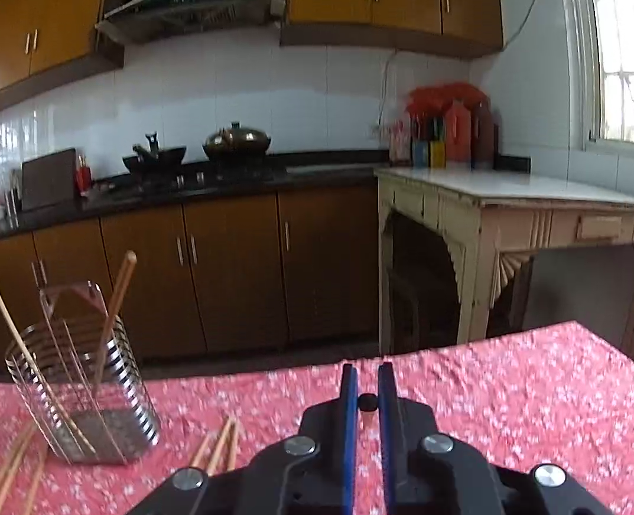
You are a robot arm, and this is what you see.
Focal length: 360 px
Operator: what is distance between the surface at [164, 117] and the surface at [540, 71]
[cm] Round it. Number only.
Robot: 183
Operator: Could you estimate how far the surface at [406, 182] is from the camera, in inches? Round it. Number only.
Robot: 40
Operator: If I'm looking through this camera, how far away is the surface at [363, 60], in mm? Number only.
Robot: 1749
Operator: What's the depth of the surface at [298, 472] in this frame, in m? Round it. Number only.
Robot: 0.07
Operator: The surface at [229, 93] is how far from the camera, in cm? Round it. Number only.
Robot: 170
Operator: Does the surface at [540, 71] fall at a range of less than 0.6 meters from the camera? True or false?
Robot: False
